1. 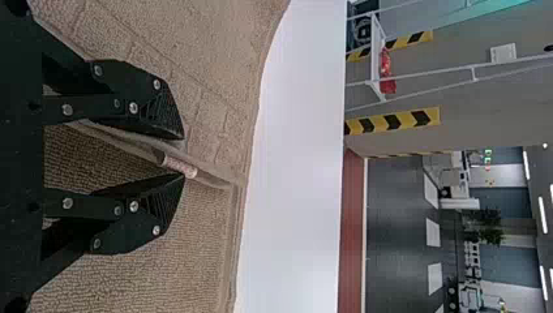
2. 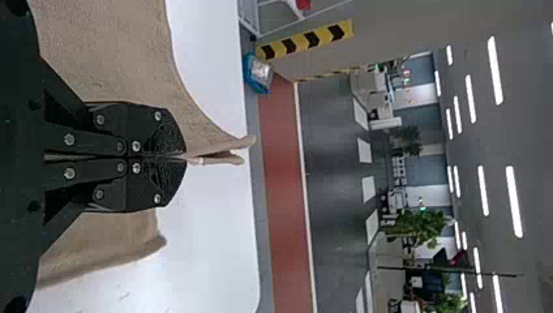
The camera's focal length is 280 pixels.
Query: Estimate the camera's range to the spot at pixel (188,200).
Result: It's roughly 0.38 meters from the lens.
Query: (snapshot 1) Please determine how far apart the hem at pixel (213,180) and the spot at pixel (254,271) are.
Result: About 0.11 meters apart.
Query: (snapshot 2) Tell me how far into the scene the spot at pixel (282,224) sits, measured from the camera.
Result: Looks like 2.57 meters.
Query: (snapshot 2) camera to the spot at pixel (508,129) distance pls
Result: Depth: 5.17 meters.
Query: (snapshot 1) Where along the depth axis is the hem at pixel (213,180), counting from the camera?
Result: Roughly 0.24 meters.
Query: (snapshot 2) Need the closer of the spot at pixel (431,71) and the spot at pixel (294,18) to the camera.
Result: The spot at pixel (294,18) is nearer.
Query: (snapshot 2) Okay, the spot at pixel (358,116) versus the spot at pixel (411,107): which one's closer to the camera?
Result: Going with the spot at pixel (358,116).
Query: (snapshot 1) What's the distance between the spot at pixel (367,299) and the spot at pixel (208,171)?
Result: Best guess: 3.23 meters.
